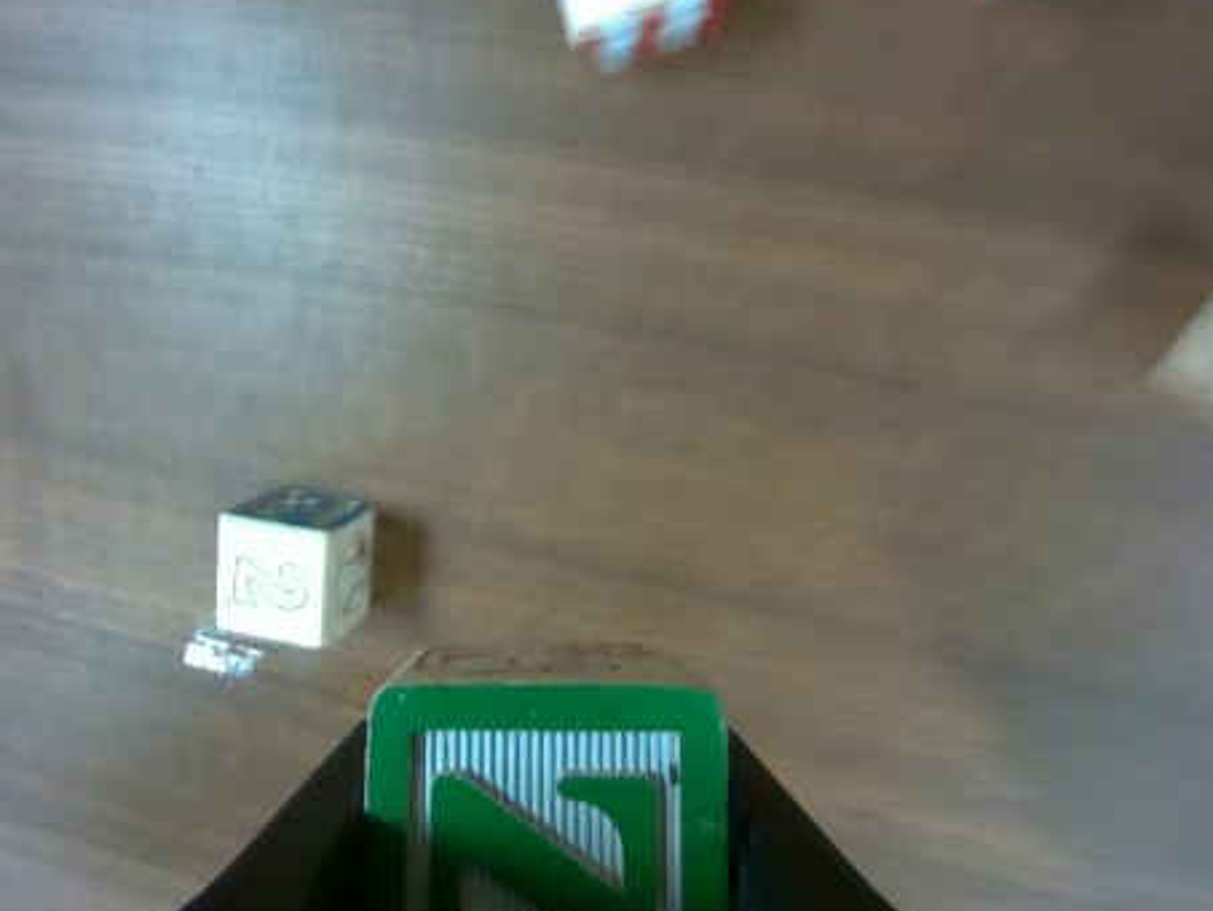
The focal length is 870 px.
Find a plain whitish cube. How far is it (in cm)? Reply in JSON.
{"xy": [298, 531], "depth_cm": 20.6}
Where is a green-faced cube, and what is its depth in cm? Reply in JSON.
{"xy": [547, 751], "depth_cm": 7.6}
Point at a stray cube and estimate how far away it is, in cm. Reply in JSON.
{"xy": [643, 9], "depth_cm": 17.0}
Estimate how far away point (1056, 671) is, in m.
0.204
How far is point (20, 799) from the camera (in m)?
0.279
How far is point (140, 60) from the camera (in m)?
0.224
